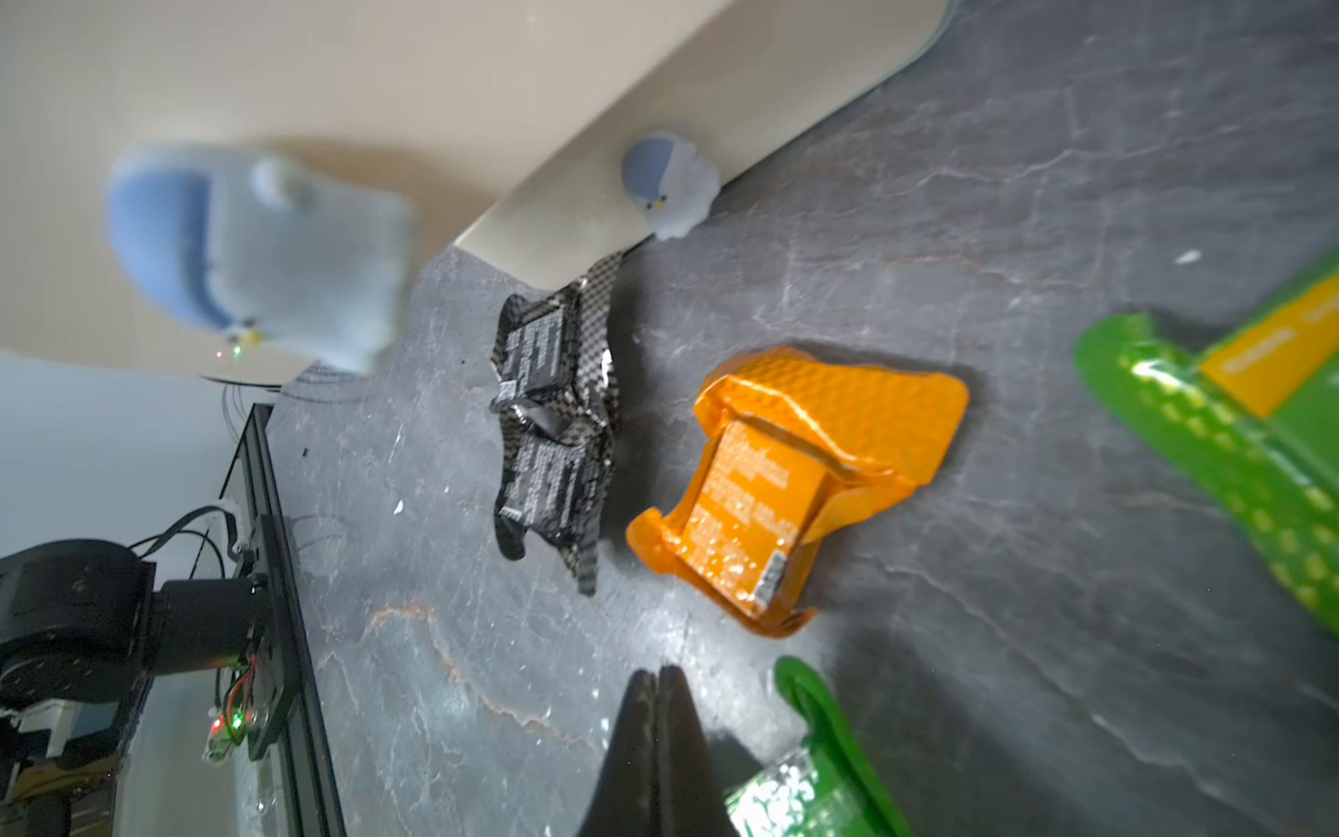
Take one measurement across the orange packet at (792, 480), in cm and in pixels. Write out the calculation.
Real size ≈ 6.8 cm
Opposite edges: (725, 608), (852, 366)
Size in the image = √((852 − 725)² + (608 − 366)²) = 273 px
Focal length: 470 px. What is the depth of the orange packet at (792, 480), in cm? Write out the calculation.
Depth = focal length × real size / size in the image = 470 × 6.8 / 273 = 11.7 cm
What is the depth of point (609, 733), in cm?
15.9
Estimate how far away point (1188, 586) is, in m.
0.086
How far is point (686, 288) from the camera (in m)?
0.178
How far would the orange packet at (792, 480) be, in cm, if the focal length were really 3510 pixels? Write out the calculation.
Depth = focal length × real size / size in the image = 3510 × 6.8 / 273 = 87.4 cm
